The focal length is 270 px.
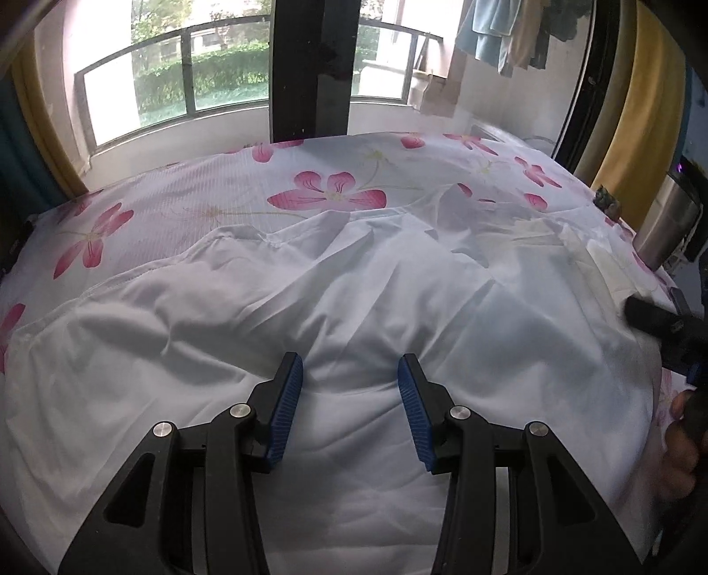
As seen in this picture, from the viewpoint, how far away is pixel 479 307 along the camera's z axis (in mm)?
141

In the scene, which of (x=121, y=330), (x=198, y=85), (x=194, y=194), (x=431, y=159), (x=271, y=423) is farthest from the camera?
(x=198, y=85)

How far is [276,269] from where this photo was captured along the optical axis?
16.3 cm

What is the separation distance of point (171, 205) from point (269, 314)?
17.8 cm

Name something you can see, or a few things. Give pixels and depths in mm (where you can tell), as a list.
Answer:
- dark frame post (309, 66): 278 mm
- yellow curtain (637, 110)
- steel tumbler (667, 225)
- railing (187, 74)
- large pale white garment (354, 301): 145 mm

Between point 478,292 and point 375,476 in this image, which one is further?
point 478,292

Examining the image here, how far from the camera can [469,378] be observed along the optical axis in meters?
0.120

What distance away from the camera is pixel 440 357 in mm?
126

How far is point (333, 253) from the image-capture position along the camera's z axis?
172 mm

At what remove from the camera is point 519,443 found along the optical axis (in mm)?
65

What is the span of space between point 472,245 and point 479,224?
0.040m

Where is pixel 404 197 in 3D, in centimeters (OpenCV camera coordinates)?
(5.1, -8.7, 24.4)

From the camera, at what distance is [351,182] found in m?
0.254

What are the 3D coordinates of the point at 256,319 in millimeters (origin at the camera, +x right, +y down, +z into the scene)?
(-47, 15, 131)

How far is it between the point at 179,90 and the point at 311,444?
189.2 centimetres

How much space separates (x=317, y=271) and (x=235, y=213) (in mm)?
106

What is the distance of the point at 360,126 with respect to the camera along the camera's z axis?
164.8 cm

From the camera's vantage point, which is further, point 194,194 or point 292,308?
point 194,194
